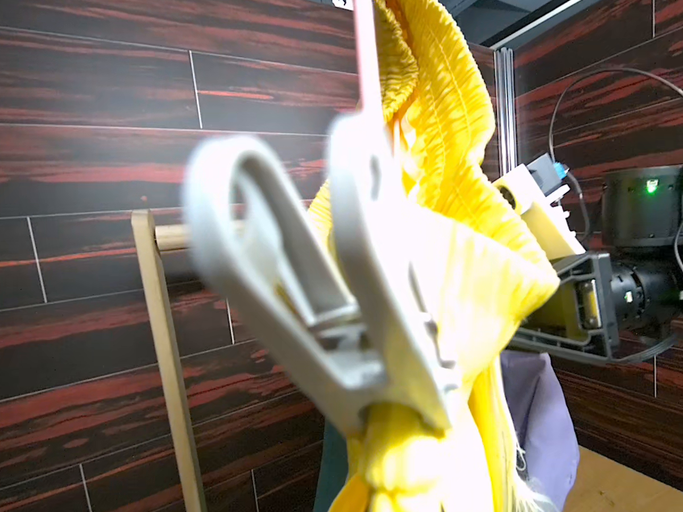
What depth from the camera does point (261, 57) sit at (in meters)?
0.695

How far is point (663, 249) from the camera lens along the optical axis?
0.857 ft

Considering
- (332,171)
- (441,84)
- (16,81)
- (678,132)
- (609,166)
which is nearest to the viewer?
(332,171)

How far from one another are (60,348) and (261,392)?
0.973ft

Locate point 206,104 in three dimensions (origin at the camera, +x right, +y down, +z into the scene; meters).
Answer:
(-0.208, -0.225, 0.660)

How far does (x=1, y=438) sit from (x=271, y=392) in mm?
355

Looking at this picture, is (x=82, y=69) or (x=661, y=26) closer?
(x=82, y=69)

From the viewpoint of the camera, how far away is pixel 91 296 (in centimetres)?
60.2

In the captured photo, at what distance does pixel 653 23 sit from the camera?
64.6 cm

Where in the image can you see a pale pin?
(339,296)

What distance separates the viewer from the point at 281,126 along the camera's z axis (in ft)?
2.338

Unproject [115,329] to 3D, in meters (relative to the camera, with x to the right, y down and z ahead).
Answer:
(-0.327, 0.104, 0.614)

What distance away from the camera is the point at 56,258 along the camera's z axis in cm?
58.5

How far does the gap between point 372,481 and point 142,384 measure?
66.3 centimetres

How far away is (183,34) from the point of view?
643 mm

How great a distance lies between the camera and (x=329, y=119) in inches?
29.67

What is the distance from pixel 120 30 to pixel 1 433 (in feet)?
1.765

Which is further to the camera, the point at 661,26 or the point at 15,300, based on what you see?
the point at 661,26
